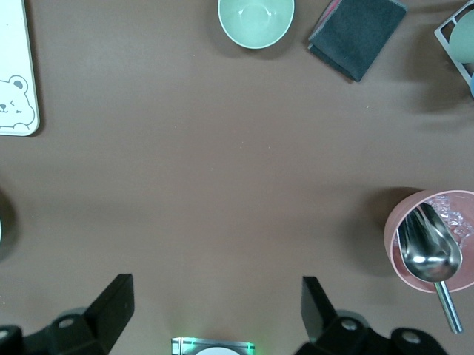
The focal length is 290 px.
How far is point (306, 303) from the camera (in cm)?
13.5
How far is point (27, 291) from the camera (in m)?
0.65
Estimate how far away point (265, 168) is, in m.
0.57
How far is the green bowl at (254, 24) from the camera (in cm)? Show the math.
True size ≈ 11.5 cm
Edges: (221, 24), (290, 24)
Size in the image = 290 - 221 = 69 px
Distance from the camera = focal length · true size / size in the image = 290 · 11.5 / 69 = 48.3 cm
